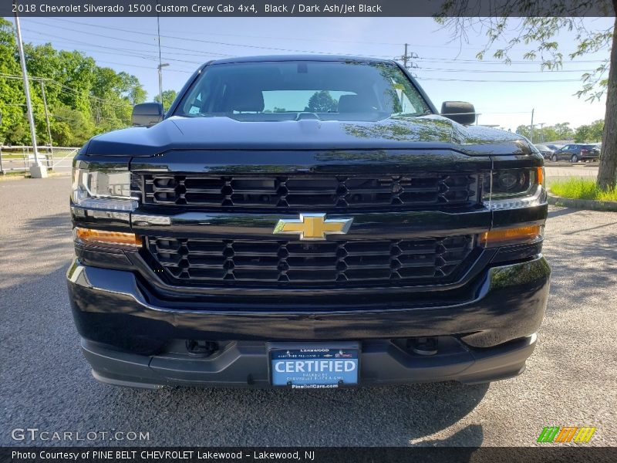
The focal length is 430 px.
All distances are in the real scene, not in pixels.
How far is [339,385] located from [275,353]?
302mm

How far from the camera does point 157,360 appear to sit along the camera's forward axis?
5.83 ft

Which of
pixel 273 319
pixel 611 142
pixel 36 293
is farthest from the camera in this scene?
pixel 611 142

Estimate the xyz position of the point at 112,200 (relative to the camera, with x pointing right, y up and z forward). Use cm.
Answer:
(-81, 13, 177)

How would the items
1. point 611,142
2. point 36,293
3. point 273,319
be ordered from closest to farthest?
point 273,319 → point 36,293 → point 611,142

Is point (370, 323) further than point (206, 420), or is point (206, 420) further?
point (206, 420)

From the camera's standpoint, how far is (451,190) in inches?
70.6

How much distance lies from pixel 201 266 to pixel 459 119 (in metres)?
1.95

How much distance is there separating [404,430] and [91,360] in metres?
1.49

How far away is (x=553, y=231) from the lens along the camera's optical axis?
271 inches

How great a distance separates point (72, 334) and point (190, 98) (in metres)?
1.92

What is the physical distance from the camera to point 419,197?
5.79 feet

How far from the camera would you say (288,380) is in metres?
1.76

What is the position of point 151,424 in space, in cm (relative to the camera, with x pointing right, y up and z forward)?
(-77, -95, 209)

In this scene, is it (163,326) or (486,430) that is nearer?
(163,326)

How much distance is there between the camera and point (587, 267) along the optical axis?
479 centimetres

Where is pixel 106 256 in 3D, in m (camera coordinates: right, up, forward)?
(-0.85, -0.11, 1.79)

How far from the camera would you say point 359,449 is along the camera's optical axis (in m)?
1.94

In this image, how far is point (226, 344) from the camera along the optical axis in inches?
69.6

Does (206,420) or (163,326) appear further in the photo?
(206,420)

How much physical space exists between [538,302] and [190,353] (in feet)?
5.02

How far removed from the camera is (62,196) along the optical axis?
11195mm

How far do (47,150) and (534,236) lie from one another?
102ft
